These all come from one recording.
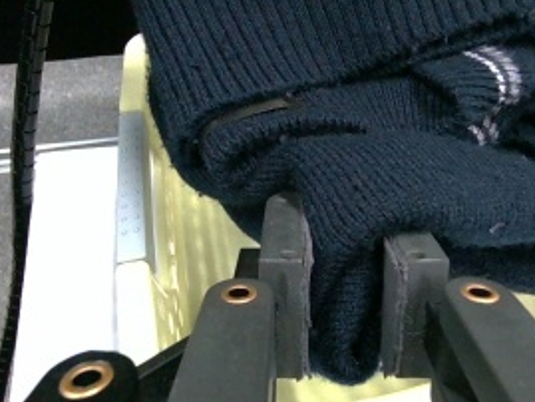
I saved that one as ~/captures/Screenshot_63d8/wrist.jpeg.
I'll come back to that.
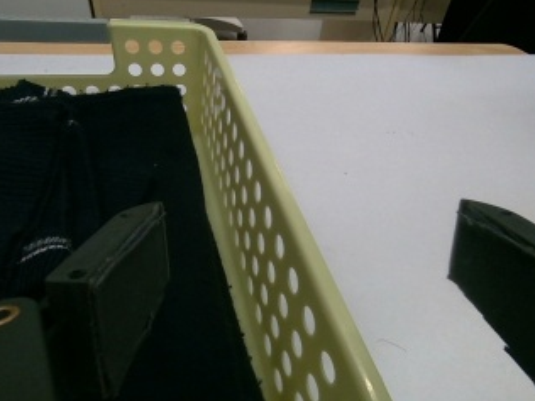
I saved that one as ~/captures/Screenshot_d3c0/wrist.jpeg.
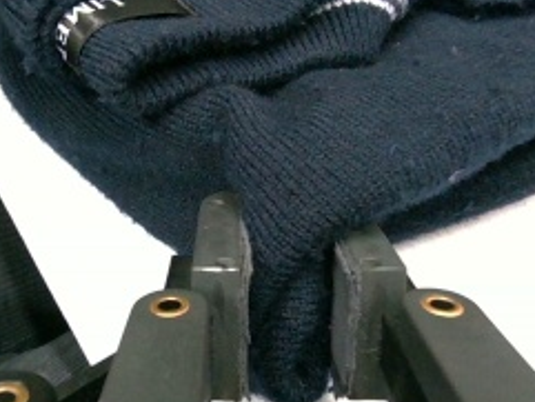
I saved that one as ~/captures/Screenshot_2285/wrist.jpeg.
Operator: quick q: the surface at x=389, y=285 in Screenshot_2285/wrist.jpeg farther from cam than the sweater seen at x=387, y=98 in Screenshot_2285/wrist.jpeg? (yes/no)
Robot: no
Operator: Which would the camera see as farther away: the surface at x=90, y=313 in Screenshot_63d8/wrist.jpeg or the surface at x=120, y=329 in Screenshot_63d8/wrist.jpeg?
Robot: surface at x=90, y=313 in Screenshot_63d8/wrist.jpeg
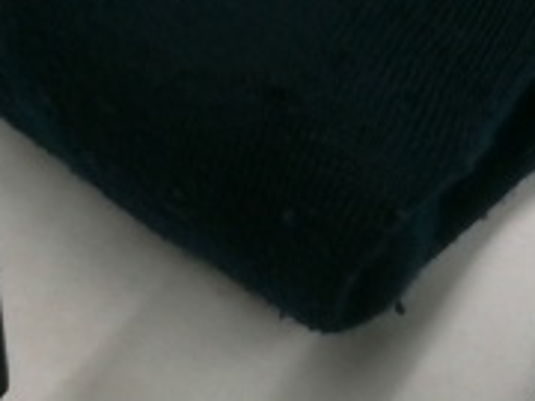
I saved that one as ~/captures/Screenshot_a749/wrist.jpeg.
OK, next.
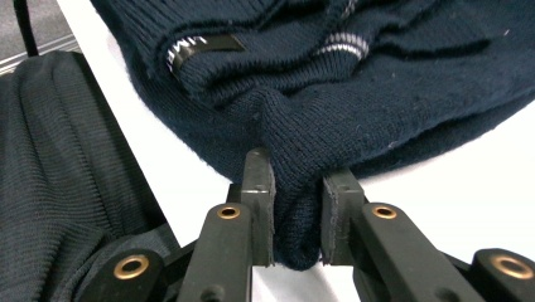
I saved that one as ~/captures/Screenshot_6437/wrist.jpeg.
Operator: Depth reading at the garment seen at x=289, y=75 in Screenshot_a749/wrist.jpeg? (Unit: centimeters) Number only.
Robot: 11.1
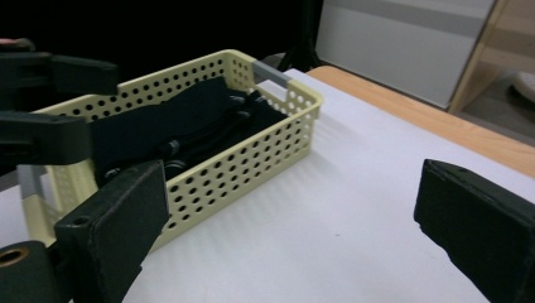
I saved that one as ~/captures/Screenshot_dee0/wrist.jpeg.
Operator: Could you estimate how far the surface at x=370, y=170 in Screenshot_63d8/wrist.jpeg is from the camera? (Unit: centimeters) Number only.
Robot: 8.8
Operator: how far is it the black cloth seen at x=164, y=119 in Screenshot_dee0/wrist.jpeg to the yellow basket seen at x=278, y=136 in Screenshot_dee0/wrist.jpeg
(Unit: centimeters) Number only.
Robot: 15.9
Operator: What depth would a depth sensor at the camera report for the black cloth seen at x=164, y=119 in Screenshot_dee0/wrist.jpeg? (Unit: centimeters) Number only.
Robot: 35.6
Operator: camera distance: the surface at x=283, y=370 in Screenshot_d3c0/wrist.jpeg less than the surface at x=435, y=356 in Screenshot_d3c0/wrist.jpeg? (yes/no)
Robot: yes
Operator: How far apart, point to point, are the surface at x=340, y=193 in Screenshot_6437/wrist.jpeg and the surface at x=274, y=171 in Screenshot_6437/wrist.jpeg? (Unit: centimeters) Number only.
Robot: 2.2
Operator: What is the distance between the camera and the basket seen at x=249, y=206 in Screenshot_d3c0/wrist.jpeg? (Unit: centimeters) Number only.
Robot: 17.0
